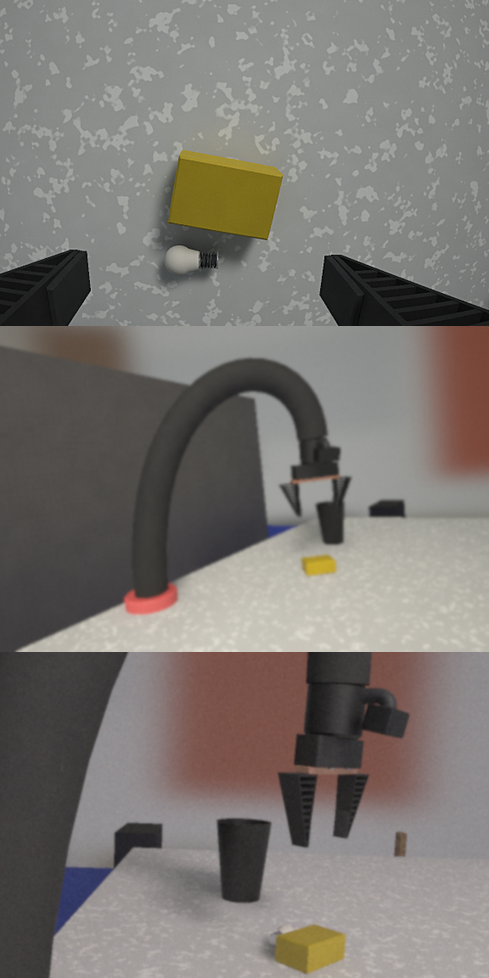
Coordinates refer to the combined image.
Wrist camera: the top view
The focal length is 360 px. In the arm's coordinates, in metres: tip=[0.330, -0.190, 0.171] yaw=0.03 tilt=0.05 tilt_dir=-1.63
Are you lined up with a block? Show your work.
Block: at (224, 194)
Going straight down, the gripper lands at: (207, 200)
Gap right in the picture: about 0.009 m
Gap up in the picture: about 0.004 m
Picture right, in the arm's axes = (cos(yaw), sin(yaw)) = (cos(0.03), sin(0.03)) = (1.000, 0.030)
Picture up, in the arm's axes = (-sin(yaw), cos(yaw)) = (-0.030, 1.000)
Move = gap right * picture right + gap up * picture up = 0.009 * (1.000, 0.030) + 0.004 * (-0.030, 1.000) = (0.009, 0.004) m
New position = tip + move = (0.330, -0.190) + (0.009, 0.004) = (0.339, -0.186) m
Distance to move = sqrt(0.009^2 + 0.004^2) = 0.010 m
Lined up (within 0.02 m)? 0.010 < 0.02, so yes
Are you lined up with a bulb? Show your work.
Bulb: at (187, 260)
Going straight down, the gripper lands at: (207, 200)
Gap right in the picture: about -0.011 m
Gap up in the picture: about -0.041 m
Picture right, in the arm's axes = (cos(yaw), sin(yaw)) = (cos(0.03), sin(0.03)) = (1.000, 0.030)
Picture up, in the arm's axes = (-sin(yaw), cos(yaw)) = (-0.030, 1.000)
Move = gap right * picture right + gap up * picture up = -0.011 * (1.000, 0.030) + (-0.041) * (-0.030, 1.000) = (-0.010, -0.041) m
New position = tip + move = (0.330, -0.190) + (-0.010, -0.041) = (0.320, -0.231) m
Distance to move = sqrt((-0.010)^2 + (-0.041)^2) = 0.042 m
Lined up (within 0.02 m)? 0.042 >= 0.02, so no
